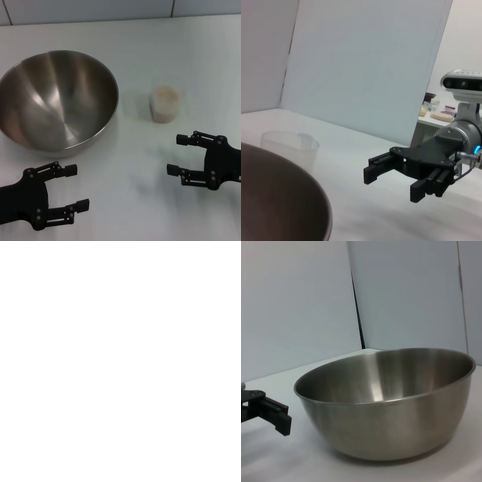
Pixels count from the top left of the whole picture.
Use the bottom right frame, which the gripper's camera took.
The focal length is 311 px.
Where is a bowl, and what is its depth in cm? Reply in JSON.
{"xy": [386, 405], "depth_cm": 29.8}
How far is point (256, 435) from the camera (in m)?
0.494
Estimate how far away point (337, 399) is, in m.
0.453
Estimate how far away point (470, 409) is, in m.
0.457
